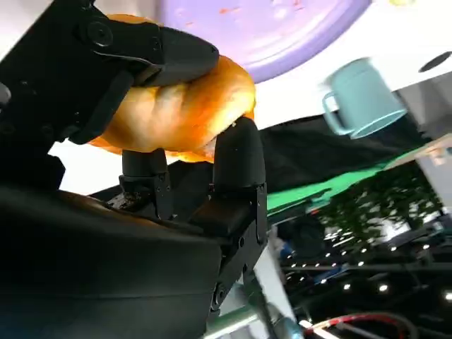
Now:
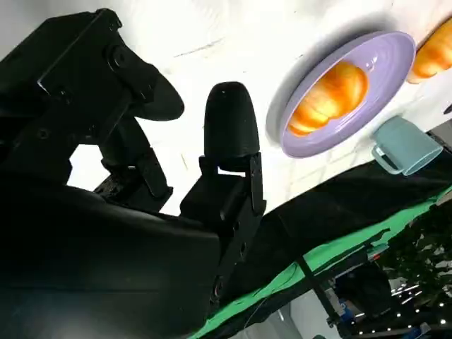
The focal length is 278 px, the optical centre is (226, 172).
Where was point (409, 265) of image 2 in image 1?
[346, 218]
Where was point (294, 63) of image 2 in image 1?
out of view
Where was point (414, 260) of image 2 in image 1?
[352, 214]
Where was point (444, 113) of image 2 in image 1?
[419, 71]
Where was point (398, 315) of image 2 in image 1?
[327, 255]
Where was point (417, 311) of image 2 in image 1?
[343, 254]
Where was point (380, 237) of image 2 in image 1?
[320, 195]
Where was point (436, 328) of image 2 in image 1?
[354, 268]
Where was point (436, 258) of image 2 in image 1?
[370, 215]
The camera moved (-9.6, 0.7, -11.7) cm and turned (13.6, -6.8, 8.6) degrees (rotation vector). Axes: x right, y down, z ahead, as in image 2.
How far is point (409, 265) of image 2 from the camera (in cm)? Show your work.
In image 1: (346, 218)
Lens distortion: small
Without the rotation = (346, 218) rotated by (-13.6, 6.8, -8.6) degrees = (409, 271)
Parallax in y = 271 - 265 = 6 px, too small to triangulate
Depth by eye ~ 324.8 cm
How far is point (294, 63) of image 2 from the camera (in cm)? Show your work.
In image 1: out of view, so can't triangulate
Depth by eye ~ 28.8 cm
